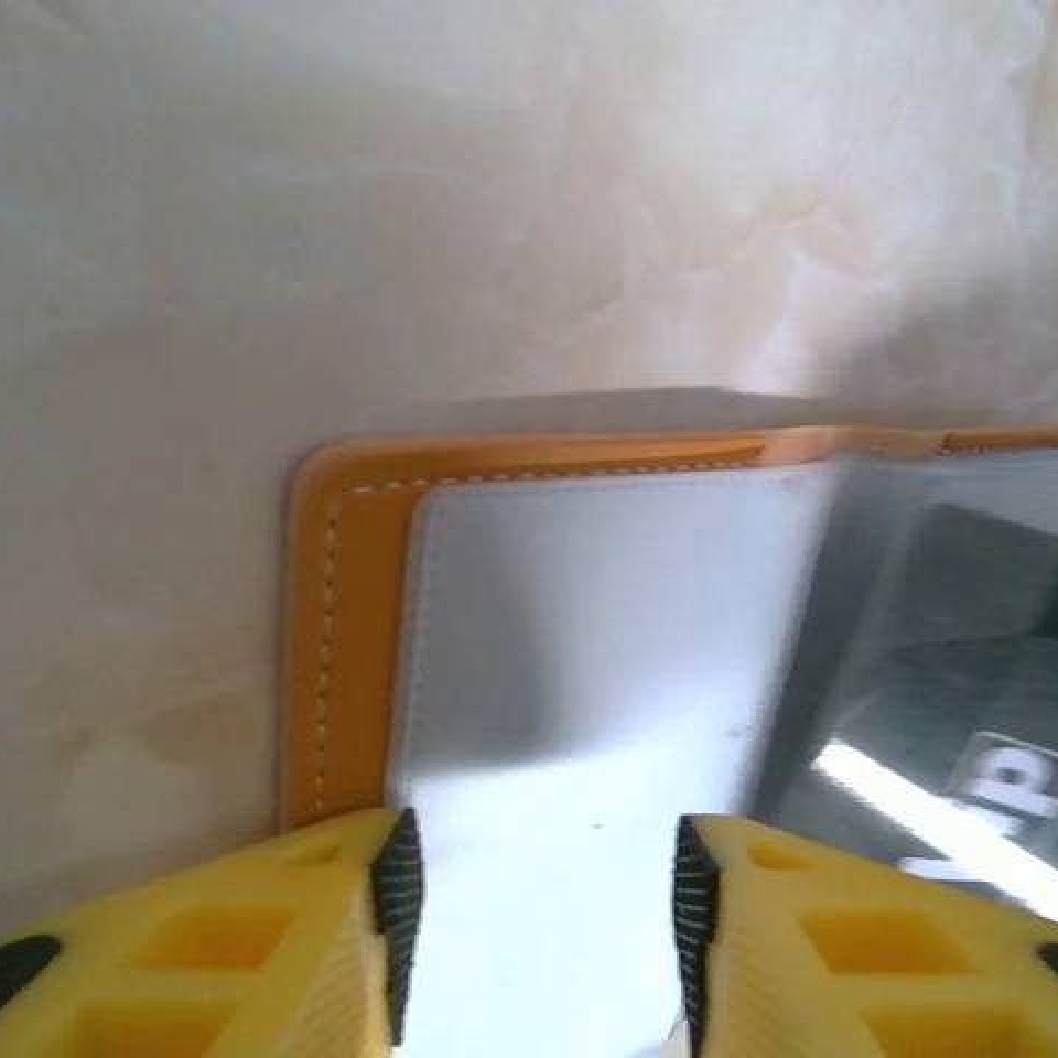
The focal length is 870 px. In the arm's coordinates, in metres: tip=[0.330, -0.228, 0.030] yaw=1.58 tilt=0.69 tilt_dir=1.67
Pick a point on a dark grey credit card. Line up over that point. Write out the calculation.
Dark grey credit card: at (995, 717)
Spot straight below the gripper: (495, 808)
Gap right in the image ≈ 0.060 m
Gap up in the image ≈ 0.001 m
Image right, in the arm's axes = (cos(yaw), sin(yaw)) = (cos(1.58), sin(1.58)) = (-0.009, 1.000)
Image up, in the arm's axes = (-sin(yaw), cos(yaw)) = (-1.000, -0.009)
Move = gap right × image right + gap up × image up = 0.060 × (-0.009, 1.000) + 0.001 × (-1.000, -0.009) = (-0.002, 0.060) m
Target = tip + move = (0.330, -0.228) + (-0.002, 0.060) = (0.328, -0.168) m
Length of the move = √((-0.002)² + 0.060²) = 0.060 m
Lined up already (within 0.02 m)? 0.060 ≥ 0.02, so no
